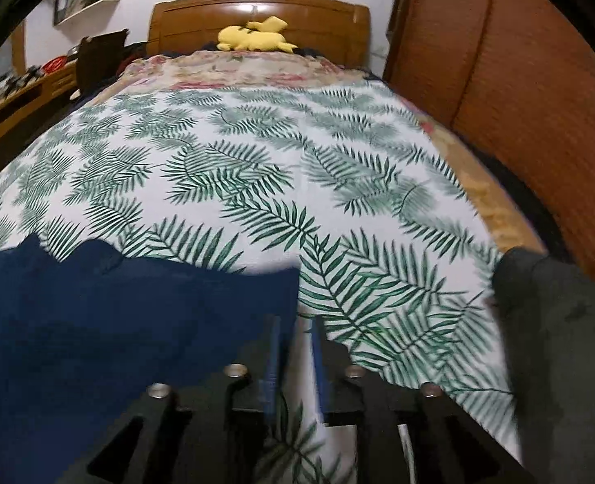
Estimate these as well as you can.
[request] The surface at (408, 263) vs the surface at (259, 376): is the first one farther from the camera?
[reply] yes
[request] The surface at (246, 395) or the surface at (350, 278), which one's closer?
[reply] the surface at (246, 395)
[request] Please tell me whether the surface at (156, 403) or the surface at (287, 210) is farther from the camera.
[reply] the surface at (287, 210)
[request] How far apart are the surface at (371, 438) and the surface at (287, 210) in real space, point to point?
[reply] 251 mm
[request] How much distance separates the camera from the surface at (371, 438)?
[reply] 49 mm
